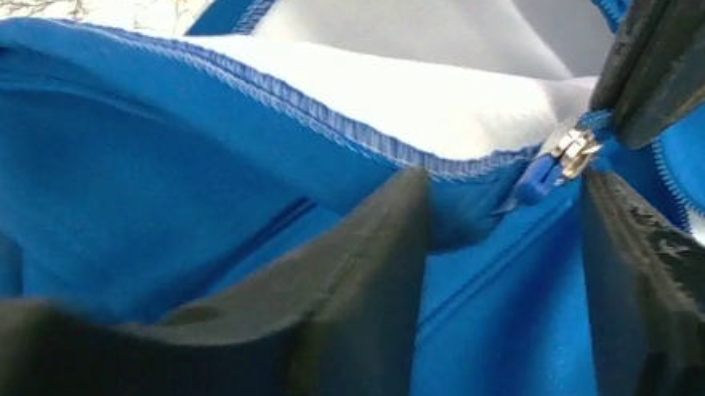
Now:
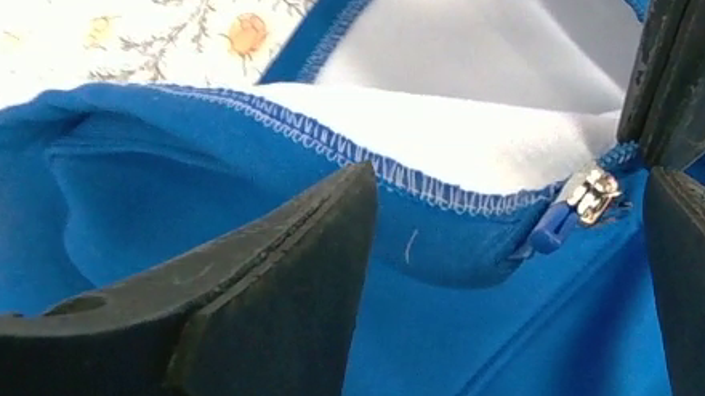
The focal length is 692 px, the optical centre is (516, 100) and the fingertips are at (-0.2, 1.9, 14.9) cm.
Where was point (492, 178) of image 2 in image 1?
[465, 142]
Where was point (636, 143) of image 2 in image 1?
[610, 112]
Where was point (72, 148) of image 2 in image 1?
out of view
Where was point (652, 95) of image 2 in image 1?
[632, 67]
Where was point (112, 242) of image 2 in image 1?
[26, 185]
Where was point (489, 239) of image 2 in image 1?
[469, 200]
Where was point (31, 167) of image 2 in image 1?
out of view
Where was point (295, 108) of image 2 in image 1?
[259, 67]
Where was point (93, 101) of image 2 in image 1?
[27, 42]
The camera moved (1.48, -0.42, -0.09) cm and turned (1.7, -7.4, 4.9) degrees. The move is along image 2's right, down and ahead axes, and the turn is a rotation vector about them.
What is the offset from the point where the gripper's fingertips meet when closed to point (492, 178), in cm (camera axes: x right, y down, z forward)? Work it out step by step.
Match in image 1: (465, 142)
Lens distortion: small
Without the rotation = (465, 142) rotated by (-1.7, 7.4, -4.9) degrees = (559, 163)
Shift in x = 559 - 492 = 67 px
Pixels from centre = 559 - 516 = 43 px
Depth = (focal length * move right - pixels from centre * move ahead) / shift = (692 * 1.48 - 43 * (-0.09)) / 67 = (1024.16 - (-3.87)) / 67 = 1028.03 / 67 = 15.3 cm
Right of the camera = (x - centre x) * depth / focal length = (492 - 516) * 15.3 / 692 = -0.5 cm
Down from the camera = (y - centre y) * depth / focal length = (178 - 100) * 15.3 / 692 = 1.7 cm
From the fingertips = (right, down, depth) - fingertips = (-0.5, 1.7, 15.3) - (-0.2, 1.9, 14.9) = (-0.3, -0.2, 0.4) cm
Between the fingers? yes
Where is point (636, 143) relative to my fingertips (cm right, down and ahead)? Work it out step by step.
Match in image 1: (610, 112)
Lens distortion: small
Without the rotation = (610, 112) rotated by (-1.7, 7.4, -4.9) degrees = (705, 121)
Shift in x = 705 - 636 = 69 px
Pixels from centre = 705 - 516 = 189 px
Depth = (focal length * move right - pixels from centre * move ahead) / shift = (692 * 1.48 - 189 * (-0.09)) / 69 = (1024.16 - (-17.01)) / 69 = 1041.17 / 69 = 15.1 cm
Right of the camera = (x - centre x) * depth / focal length = (636 - 516) * 15.1 / 692 = 2.6 cm
Down from the camera = (y - centre y) * depth / focal length = (143 - 100) * 15.1 / 692 = 0.9 cm
From the fingertips = (right, down, depth) - fingertips = (2.6, 0.9, 15.1) - (-0.2, 1.9, 14.9) = (2.8, -1.0, 0.2) cm
Between the fingers? maybe
